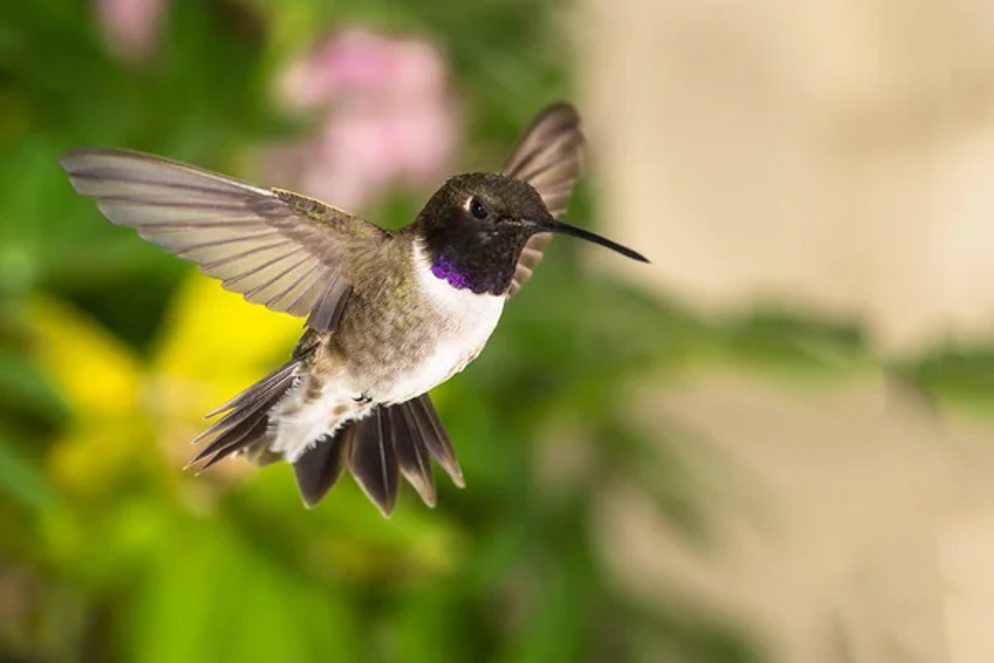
longest dimension the hummingbird at (353, 297)
Options: 4.1 inches | 2.4 inches
-> 4.1 inches
What's the range from the camera to the hummingbird at (353, 297)?
Options: 12.4 inches | 26.6 inches
-> 12.4 inches
